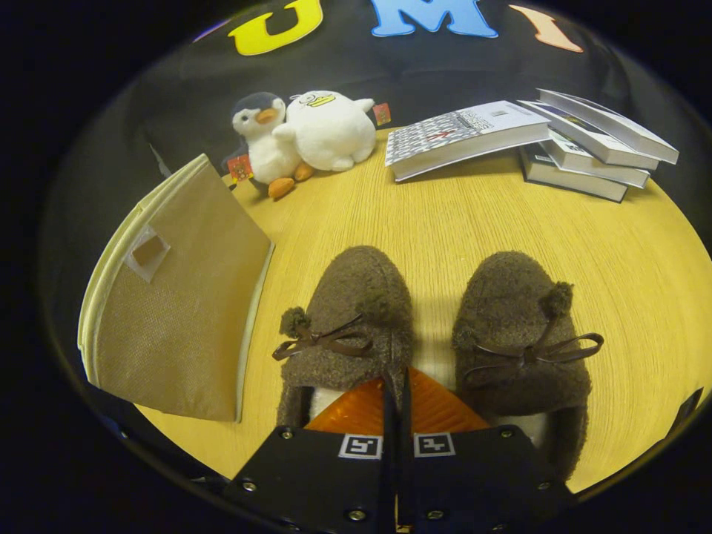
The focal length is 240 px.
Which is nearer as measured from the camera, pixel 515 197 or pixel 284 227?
pixel 515 197

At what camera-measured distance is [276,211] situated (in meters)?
0.385

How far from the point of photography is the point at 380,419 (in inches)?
3.28

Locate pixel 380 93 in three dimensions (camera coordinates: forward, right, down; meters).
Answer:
(0.409, 0.029, -0.463)

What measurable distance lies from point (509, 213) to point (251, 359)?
35.1cm

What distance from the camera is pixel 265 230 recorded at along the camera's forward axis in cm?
36.2

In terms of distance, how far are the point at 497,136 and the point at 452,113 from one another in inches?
6.16

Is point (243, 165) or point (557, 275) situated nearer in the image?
point (557, 275)

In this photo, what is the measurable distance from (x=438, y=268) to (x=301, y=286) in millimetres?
150

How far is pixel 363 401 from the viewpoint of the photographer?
3.91 inches

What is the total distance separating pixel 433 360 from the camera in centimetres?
17.2

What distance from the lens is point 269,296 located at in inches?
10.86

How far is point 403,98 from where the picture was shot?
420 millimetres

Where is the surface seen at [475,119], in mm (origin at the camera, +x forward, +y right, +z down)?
(263, 167, -264)

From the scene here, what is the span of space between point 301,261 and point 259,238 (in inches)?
2.54

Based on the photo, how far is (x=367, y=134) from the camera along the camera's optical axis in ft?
1.162

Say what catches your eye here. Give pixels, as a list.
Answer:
- beige fabric storage box (175, 297)
- round wooden table (643, 297)

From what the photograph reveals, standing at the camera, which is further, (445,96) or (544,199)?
(445,96)
